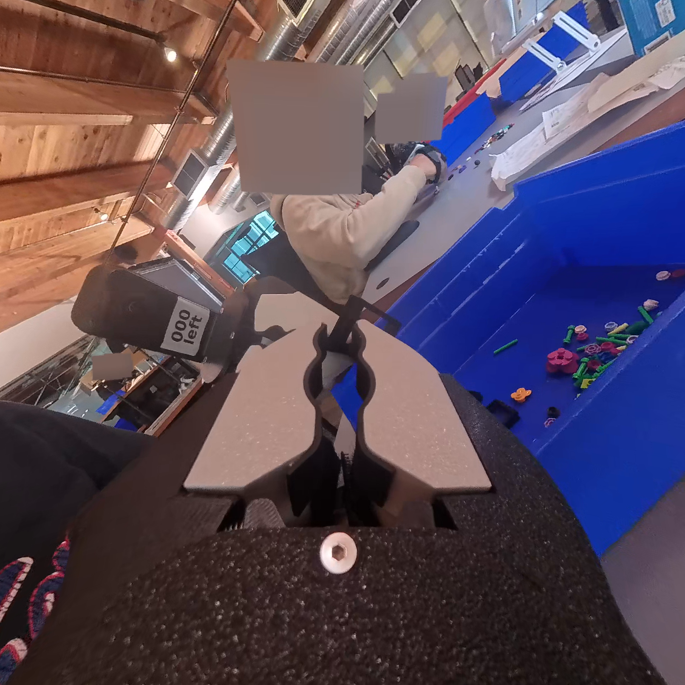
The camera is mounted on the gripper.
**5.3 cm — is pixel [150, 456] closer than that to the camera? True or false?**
False.

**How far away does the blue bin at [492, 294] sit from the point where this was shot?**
32 cm.

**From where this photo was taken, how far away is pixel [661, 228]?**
22 cm.

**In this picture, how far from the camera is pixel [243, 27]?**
355 cm.

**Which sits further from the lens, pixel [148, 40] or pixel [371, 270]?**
Pixel [148, 40].

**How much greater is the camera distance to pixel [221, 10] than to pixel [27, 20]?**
79 cm.

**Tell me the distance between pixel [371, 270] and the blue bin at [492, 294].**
53 cm.

